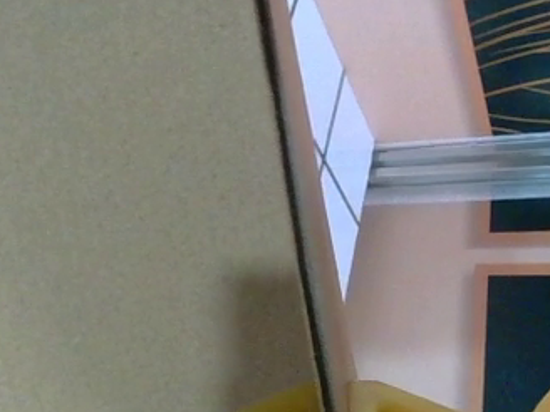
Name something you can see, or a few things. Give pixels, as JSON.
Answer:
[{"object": "thin cardboard panel", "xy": [9, 185]}]

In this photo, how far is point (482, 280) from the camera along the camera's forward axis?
0.556 metres

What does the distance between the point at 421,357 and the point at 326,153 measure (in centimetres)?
18.4

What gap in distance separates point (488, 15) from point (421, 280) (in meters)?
0.232

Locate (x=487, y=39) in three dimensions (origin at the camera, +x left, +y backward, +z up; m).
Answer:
(-0.165, -0.499, 0.130)

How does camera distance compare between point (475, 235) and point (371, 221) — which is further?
point (371, 221)

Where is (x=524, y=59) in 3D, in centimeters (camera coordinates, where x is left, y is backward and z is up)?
(-19.7, -50.6, 11.6)

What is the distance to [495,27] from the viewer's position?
0.486 m

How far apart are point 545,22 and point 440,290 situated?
237mm

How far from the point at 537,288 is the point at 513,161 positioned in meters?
0.119

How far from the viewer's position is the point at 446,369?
1.721 feet

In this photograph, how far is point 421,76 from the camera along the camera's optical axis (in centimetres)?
54.7

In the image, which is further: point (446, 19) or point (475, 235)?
point (475, 235)

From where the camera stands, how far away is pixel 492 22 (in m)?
0.484

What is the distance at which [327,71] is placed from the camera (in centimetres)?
52.5

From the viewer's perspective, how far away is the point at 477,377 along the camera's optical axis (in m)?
0.512

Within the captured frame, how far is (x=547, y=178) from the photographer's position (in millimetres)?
570
